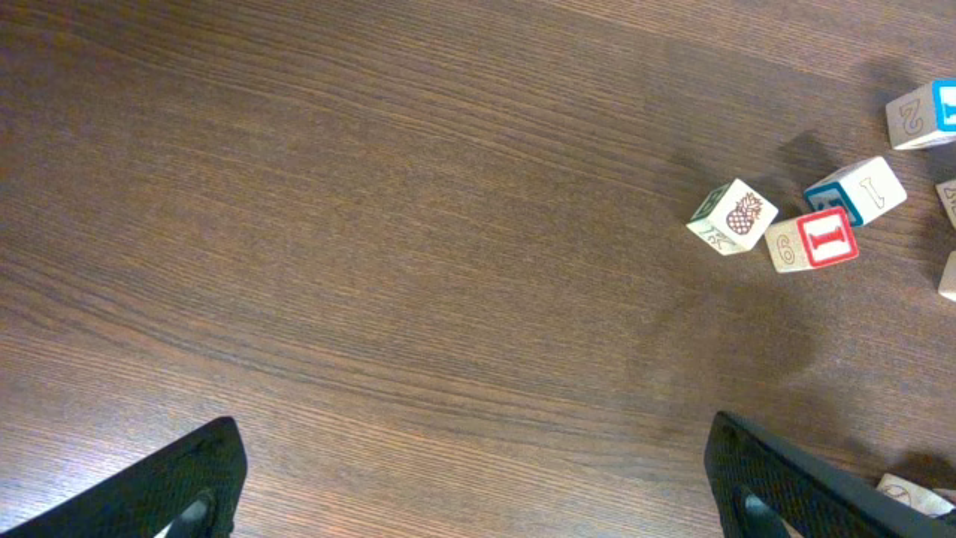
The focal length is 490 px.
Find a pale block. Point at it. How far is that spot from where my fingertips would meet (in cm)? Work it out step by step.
Where the fingertips would meet: pixel (474, 442), depth ≈ 9.5 cm
Pale block: pixel (861, 189), depth ≈ 27.6 cm
Ahead = object depth − fingertip depth = 27.6 − 9.5 = 18.1 cm
Right of the fingertips ≈ 22.1 cm
Down from the fingertips ≈ -8.1 cm
Distance = √(ahead² + right² + down²) = √(18.1² + 22.1² + (-8.1)²) = 29.7 cm
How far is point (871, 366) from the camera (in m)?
0.298
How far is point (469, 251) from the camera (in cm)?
29.7
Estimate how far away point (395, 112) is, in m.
0.304
